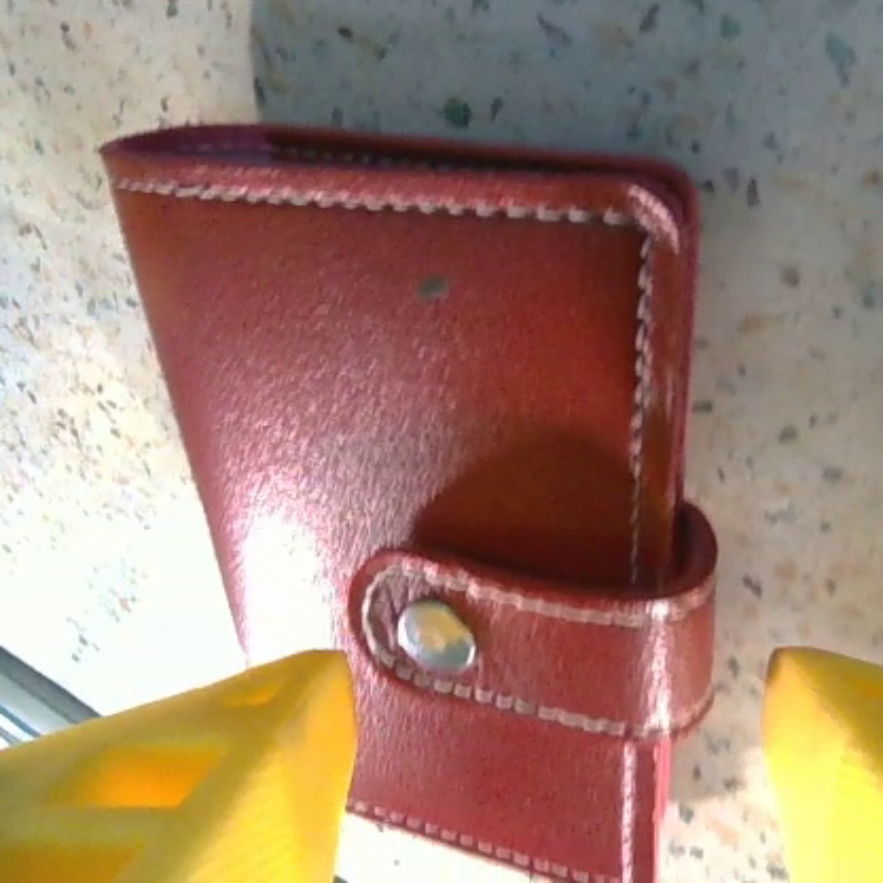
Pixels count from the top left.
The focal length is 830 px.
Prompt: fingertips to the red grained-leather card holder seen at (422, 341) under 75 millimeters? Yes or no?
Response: yes

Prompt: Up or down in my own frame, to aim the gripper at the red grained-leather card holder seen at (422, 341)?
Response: up

